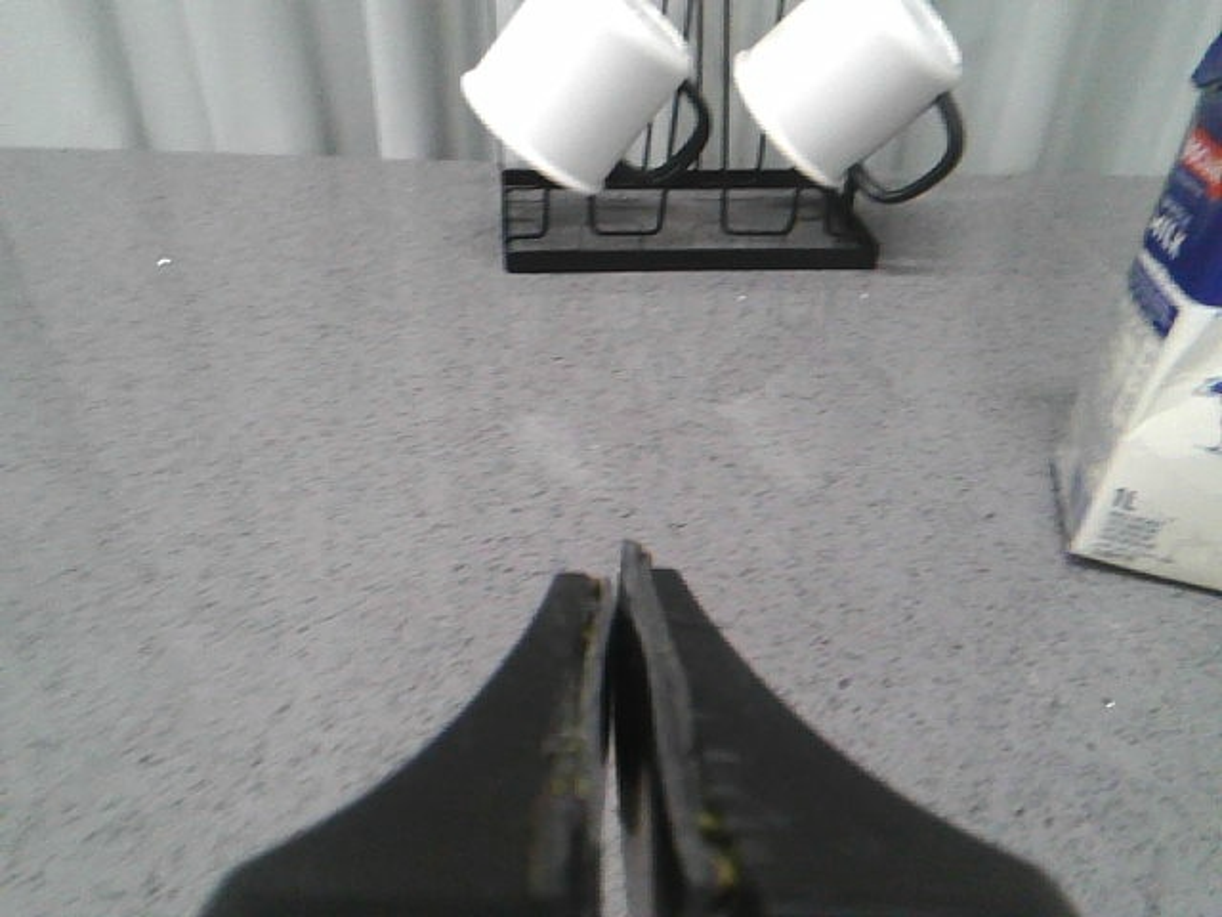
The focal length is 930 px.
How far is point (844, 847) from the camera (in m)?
0.06
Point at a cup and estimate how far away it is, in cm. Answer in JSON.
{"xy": [846, 71], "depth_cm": 47.1}
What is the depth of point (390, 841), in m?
0.06
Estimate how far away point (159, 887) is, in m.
0.25
